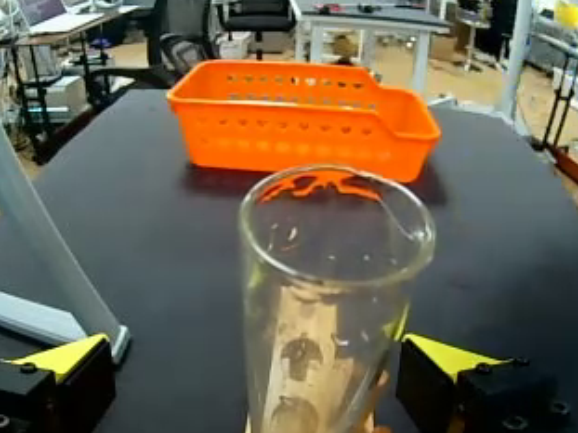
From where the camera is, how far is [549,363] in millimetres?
245

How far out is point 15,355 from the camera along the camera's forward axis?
0.228m

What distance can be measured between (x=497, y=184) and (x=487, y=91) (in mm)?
3324

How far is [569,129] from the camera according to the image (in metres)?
2.716

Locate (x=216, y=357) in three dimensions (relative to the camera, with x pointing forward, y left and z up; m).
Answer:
(0.254, 0.048, -0.097)

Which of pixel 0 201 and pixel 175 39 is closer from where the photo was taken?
pixel 0 201

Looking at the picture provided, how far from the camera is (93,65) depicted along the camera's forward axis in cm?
222.3

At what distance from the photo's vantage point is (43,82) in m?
2.087

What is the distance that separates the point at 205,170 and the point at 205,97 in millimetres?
114

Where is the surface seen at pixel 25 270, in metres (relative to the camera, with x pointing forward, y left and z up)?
(0.297, 0.236, -0.052)

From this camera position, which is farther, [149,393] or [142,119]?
[142,119]

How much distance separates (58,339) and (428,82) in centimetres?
350.8

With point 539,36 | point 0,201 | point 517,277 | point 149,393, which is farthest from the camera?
point 539,36

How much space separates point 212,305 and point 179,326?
0.031 metres

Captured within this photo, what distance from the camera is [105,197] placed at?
0.390 m

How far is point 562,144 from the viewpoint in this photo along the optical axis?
96.12 inches

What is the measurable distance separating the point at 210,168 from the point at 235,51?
2.933 m

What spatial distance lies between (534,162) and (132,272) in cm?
54.8

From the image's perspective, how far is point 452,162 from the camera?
1.580 ft

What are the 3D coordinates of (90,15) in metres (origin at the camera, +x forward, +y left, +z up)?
(1.698, 1.037, 1.063)

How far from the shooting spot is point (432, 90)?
3.039m

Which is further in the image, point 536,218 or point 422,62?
point 422,62

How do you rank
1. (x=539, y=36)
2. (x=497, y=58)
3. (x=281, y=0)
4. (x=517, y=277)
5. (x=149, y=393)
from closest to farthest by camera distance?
1. (x=149, y=393)
2. (x=517, y=277)
3. (x=539, y=36)
4. (x=281, y=0)
5. (x=497, y=58)
